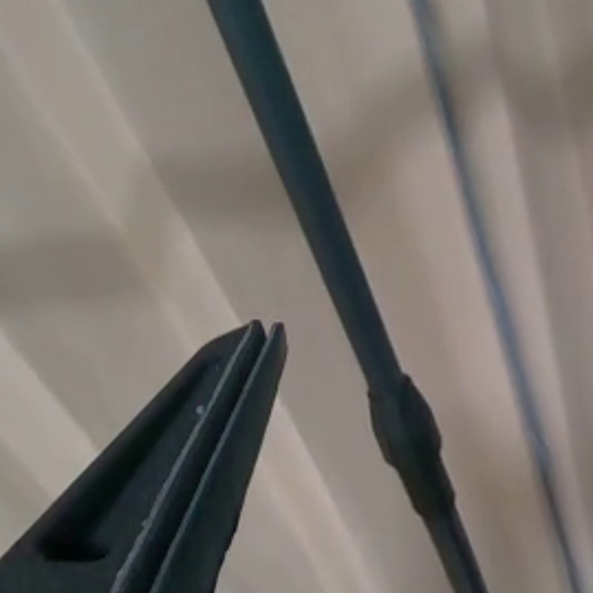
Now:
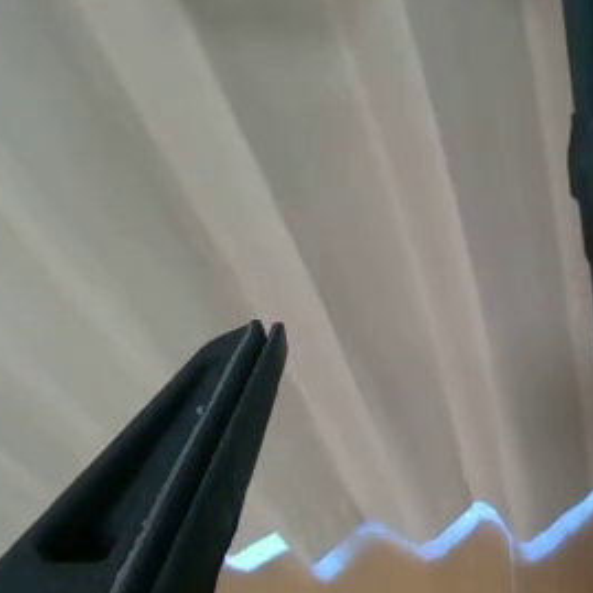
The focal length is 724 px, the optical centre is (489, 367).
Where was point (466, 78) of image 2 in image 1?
[286, 311]
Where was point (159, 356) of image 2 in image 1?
out of view
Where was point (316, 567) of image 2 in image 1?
out of view
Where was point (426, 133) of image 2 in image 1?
hidden
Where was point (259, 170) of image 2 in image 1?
[82, 426]
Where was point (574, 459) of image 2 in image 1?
out of view
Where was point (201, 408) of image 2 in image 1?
on the gripper
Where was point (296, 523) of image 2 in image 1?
out of view
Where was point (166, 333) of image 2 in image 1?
out of view
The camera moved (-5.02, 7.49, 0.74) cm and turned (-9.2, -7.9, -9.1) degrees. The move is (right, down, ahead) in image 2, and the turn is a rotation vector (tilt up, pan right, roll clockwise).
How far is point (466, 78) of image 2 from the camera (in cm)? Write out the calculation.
Match in image 1: (286, 311)
Lens distortion: small
With the camera's turn undone = (286, 311) rotated by (9.2, 7.9, 9.1) degrees = (406, 171)
Parallax in y = 171 - 78 = 93 px
Pixels from centre = 171 - 367 = -196 px
Depth = (focal length · move down - pixels from centre · move ahead) / parallax = (724 · 7.49 - (-196) · 0.74) / 93 = (5422.76 - (-145.04)) / 93 = 5567.8 / 93 = 59.9 cm
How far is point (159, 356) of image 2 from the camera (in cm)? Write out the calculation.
Match in image 1: out of view, so can't triangulate
Depth by eye ≈ 80.7 cm
